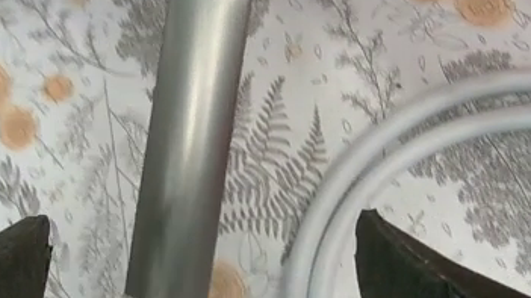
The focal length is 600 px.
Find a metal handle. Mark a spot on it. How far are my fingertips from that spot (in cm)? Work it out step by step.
Where the fingertips would meet: at (202, 230), depth ≈ 14.9 cm
Metal handle: at (204, 34), depth ≈ 21.3 cm
Forward = object depth - fingertip depth = 21.3 - 14.9 = 6.4 cm
Right of the fingertips ≈ 0.0 cm
Down from the fingertips ≈ -6.2 cm
Distance = √(forward² + right² + down²) = √(6.4² + 0.0² + (-6.2)²) = 8.9 cm
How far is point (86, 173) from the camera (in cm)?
38.7
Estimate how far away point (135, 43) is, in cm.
39.9
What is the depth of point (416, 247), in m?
0.119
